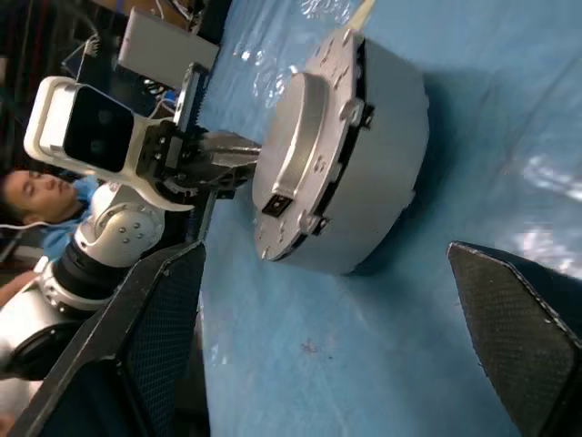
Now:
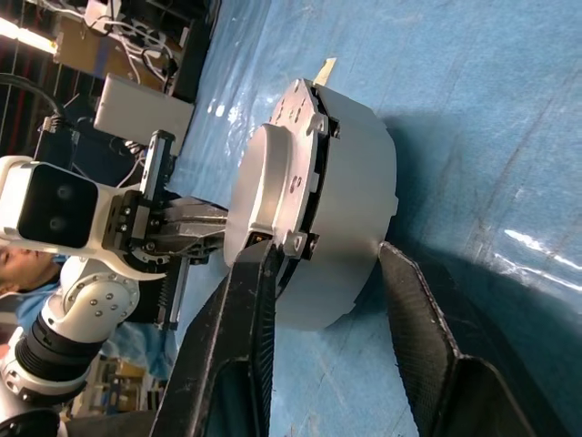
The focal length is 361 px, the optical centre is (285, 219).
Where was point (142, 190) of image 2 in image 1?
[176, 122]
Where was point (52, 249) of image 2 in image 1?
[90, 172]
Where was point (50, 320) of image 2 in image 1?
[82, 244]
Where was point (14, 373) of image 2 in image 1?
[52, 288]
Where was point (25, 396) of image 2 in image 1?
[61, 309]
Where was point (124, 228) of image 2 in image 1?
[158, 156]
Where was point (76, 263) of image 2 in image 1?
[107, 192]
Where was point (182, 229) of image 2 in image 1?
[215, 159]
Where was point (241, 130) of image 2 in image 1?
[270, 71]
